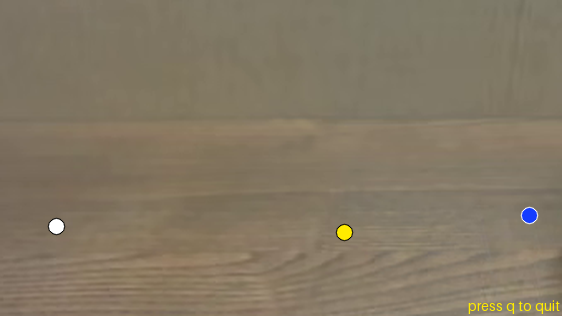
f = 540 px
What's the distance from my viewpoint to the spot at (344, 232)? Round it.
The range from the camera to the spot at (344, 232) is 0.42 m.
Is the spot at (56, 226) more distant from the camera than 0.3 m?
yep
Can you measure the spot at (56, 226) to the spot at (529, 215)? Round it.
Going straight from the spot at (56, 226) to the spot at (529, 215) covers 0.38 m.
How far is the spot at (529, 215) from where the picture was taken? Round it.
Relative to the camera, the spot at (529, 215) sits at a depth of 0.41 m.
